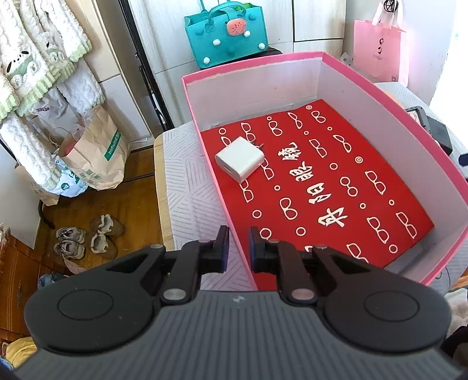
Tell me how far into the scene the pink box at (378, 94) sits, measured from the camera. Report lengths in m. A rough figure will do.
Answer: 0.20 m
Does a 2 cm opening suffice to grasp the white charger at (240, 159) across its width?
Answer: no
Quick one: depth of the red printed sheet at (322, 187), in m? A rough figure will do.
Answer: 0.23 m
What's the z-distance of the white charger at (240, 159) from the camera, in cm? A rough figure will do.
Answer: 25 cm
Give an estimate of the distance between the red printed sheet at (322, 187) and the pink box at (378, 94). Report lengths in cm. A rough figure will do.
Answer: 13 cm
